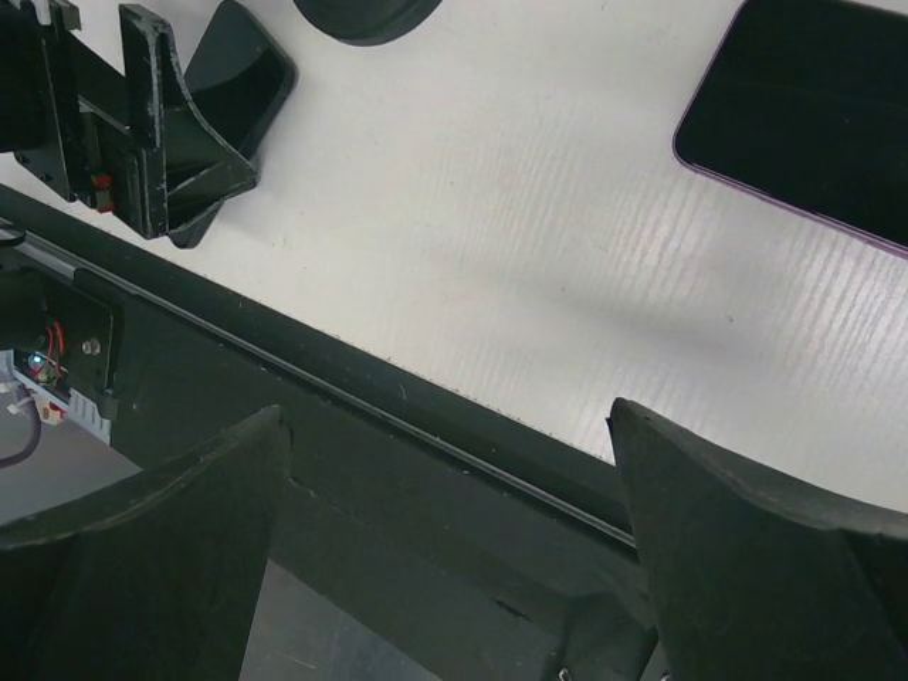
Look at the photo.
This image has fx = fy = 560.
depth from camera for the dark phone
No need to be exact.
around 208 mm
Estimate the left/right move needed to align the gripper with the dark phone. No need to be exact.
right: 131 mm
